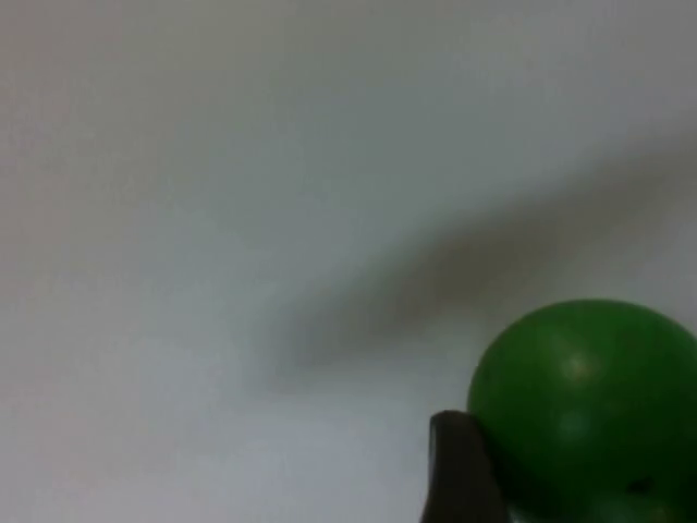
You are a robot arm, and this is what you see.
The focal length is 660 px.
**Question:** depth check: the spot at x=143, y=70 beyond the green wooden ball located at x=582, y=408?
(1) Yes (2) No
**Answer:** 1

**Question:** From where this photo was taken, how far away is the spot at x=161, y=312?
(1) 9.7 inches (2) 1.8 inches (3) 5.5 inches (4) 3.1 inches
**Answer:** 3

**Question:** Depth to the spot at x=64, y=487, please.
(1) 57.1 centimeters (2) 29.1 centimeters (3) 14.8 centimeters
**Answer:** 3

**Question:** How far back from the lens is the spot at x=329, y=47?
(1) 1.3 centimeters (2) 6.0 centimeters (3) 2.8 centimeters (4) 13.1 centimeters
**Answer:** 4

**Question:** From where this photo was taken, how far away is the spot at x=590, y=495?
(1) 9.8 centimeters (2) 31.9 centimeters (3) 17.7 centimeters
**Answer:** 1

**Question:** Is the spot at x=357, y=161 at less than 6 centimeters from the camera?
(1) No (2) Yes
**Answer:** 1

